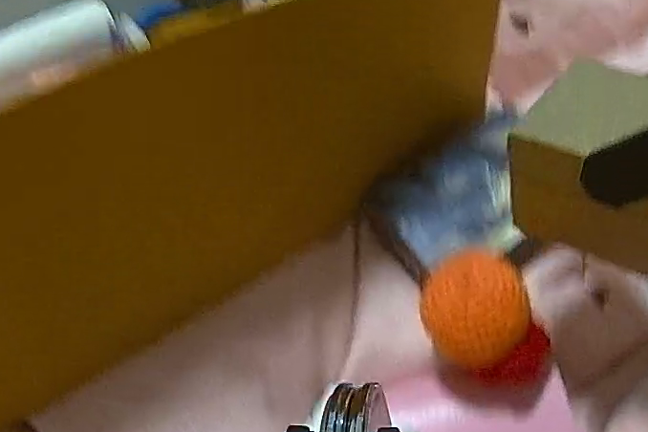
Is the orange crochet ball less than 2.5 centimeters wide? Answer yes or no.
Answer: no
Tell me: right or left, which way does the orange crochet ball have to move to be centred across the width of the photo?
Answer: left
